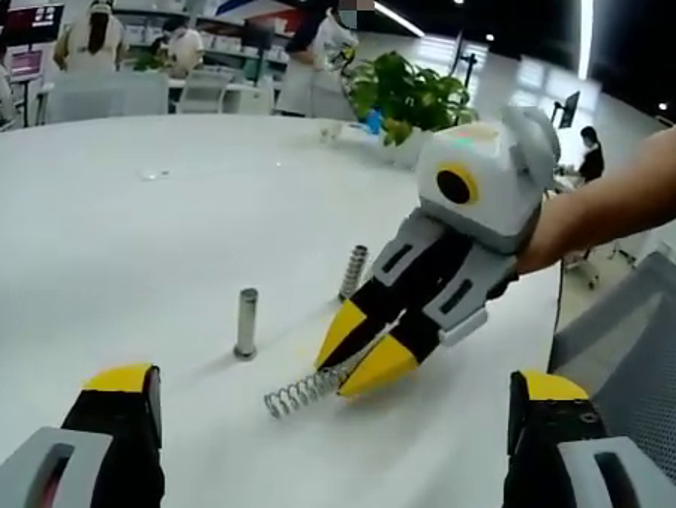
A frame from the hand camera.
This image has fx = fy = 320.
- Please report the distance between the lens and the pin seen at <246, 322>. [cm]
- 19.6 cm from the camera.
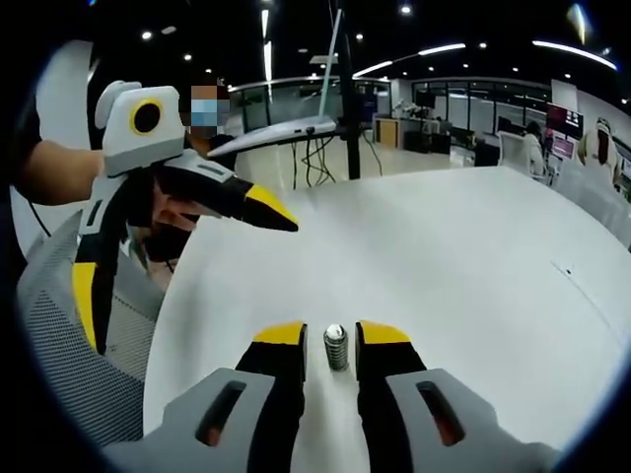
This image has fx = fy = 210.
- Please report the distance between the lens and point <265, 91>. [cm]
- 438.9 cm from the camera.
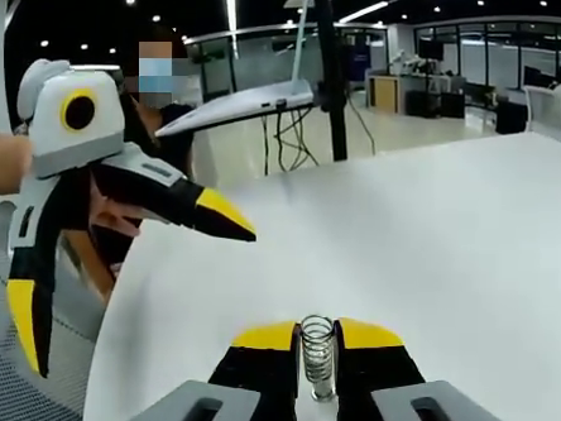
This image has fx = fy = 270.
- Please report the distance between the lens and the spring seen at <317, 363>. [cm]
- 12.4 cm from the camera.
